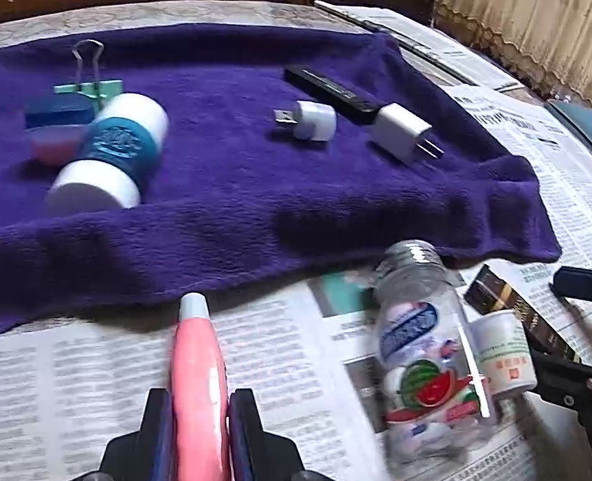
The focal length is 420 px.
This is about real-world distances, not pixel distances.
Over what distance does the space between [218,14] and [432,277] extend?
419mm

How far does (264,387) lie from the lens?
14.2 cm

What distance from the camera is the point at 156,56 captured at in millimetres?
285

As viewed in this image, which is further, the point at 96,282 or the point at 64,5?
the point at 64,5

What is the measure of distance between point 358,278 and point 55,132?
0.16 metres

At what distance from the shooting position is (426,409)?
5.03 inches

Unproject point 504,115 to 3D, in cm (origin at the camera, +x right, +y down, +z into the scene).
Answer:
(23.1, -13.8, 40.7)

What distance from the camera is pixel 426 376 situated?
5.24 inches

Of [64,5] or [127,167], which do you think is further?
[64,5]

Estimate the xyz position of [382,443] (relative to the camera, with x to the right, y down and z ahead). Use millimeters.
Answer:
(34, 71, 138)

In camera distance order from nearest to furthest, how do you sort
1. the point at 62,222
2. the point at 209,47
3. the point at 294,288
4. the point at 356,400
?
the point at 62,222, the point at 356,400, the point at 294,288, the point at 209,47

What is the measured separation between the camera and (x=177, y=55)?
0.29 m

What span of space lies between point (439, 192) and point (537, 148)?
27.3 cm

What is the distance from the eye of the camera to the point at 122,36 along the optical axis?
267 mm

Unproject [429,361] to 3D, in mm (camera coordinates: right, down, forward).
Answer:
(47, 39, 135)

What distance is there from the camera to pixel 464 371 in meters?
0.13

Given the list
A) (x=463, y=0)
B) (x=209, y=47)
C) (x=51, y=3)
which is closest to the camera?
(x=209, y=47)

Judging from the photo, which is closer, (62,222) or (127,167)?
(62,222)

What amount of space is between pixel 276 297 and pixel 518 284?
0.485 feet

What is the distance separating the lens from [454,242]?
0.673ft

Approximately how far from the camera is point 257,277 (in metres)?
0.16

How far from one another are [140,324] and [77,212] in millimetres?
49

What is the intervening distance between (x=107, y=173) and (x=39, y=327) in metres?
0.07
